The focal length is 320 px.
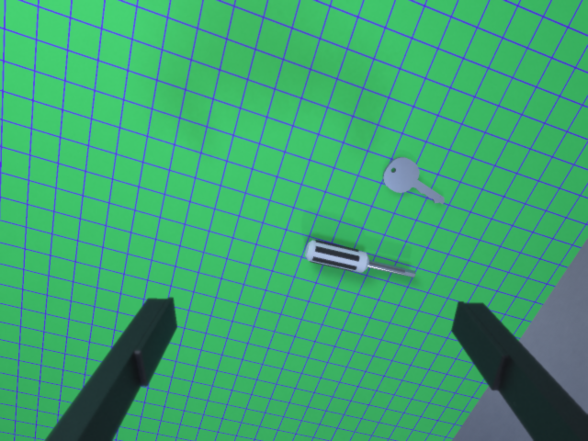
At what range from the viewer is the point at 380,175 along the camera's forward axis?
257 mm

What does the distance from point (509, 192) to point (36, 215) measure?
38.8cm

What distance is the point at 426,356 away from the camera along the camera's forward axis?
31.9cm

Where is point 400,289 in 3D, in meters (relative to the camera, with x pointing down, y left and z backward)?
(0.064, -0.097, -0.293)

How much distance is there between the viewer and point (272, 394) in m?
0.330

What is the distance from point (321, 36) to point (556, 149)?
0.672 ft

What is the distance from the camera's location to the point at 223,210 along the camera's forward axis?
26.3 cm

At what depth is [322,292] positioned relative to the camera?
0.291 m

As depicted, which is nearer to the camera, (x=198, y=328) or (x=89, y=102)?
(x=89, y=102)

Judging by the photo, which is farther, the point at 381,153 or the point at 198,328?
the point at 198,328

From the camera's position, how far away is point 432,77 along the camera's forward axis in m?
0.233

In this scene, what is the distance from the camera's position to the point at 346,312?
29.9 cm

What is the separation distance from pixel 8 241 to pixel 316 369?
297mm

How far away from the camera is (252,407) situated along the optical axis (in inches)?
13.20

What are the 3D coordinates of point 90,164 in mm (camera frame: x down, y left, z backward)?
(-43, 158, -247)

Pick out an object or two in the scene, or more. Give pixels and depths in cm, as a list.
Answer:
- key [407, 178]: 25.5 cm
- screwdriver [347, 258]: 26.1 cm
